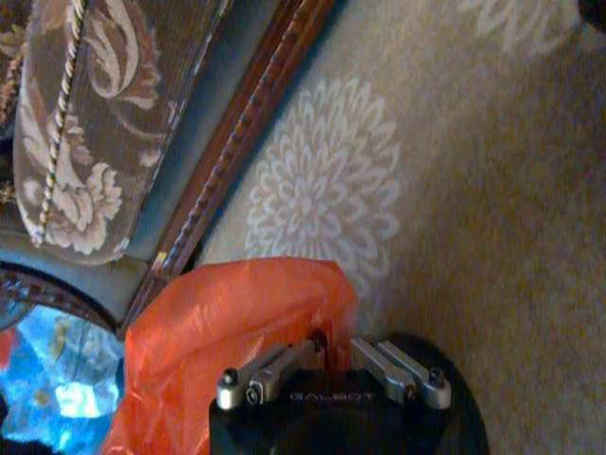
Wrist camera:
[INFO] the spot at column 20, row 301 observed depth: 71.8 centimeters.
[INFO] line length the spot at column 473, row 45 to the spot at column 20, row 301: 101.6 centimeters.
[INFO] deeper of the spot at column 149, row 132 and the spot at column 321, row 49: The spot at column 321, row 49.
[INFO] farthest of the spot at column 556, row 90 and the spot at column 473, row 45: The spot at column 473, row 45.
